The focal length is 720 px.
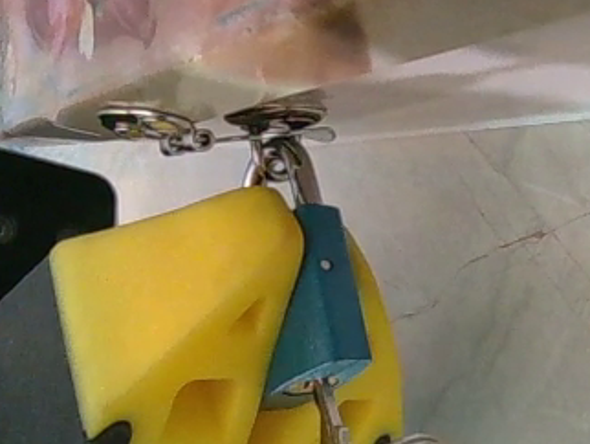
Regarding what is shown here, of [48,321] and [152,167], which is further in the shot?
[152,167]

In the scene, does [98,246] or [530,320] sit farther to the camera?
[530,320]

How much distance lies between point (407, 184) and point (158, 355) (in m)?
0.097

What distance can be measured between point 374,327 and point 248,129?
0.037 m

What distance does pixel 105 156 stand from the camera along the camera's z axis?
17.22 inches

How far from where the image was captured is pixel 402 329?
7.06 inches

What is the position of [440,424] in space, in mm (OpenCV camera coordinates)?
(34, 48, 166)

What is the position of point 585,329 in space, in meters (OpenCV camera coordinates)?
(0.054, 0.020, 0.129)

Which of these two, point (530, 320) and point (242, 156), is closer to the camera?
point (530, 320)

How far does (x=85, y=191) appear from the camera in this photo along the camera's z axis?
0.634ft

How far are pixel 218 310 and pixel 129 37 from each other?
3.6 cm

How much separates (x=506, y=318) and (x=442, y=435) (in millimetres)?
36

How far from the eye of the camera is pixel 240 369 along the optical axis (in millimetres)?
101

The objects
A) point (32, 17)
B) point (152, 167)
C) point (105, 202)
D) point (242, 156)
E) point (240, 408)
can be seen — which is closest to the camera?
point (240, 408)

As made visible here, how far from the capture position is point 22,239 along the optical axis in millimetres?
178

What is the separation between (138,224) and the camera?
0.364 feet

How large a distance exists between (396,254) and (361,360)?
8.6 centimetres

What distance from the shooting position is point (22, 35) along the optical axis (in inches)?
5.66

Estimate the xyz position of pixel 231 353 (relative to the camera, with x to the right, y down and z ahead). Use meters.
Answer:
(-0.008, 0.018, 0.099)

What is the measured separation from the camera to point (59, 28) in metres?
0.118

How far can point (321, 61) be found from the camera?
0.066 m

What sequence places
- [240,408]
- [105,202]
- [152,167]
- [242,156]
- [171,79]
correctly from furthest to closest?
[152,167] → [242,156] → [105,202] → [240,408] → [171,79]

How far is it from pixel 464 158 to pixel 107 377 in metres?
0.095
